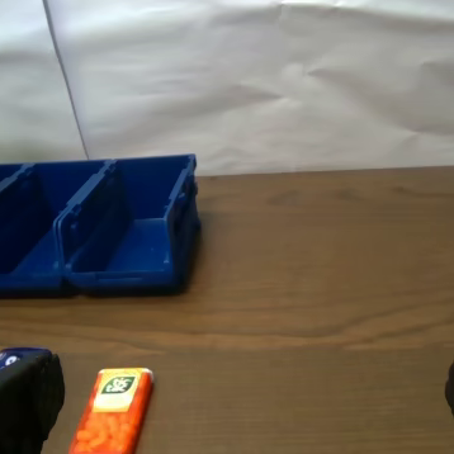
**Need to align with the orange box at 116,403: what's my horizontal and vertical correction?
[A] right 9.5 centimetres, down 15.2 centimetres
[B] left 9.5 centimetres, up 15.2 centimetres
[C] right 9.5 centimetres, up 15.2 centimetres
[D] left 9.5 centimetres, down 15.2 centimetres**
D

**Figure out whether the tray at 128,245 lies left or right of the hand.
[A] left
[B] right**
A

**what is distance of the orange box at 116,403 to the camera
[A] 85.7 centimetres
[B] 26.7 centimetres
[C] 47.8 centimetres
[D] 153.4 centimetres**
B

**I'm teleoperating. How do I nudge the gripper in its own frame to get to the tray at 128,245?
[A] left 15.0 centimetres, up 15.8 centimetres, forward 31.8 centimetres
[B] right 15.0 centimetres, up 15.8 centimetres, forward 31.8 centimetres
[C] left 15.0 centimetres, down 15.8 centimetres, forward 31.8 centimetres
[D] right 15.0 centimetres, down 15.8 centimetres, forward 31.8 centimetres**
C

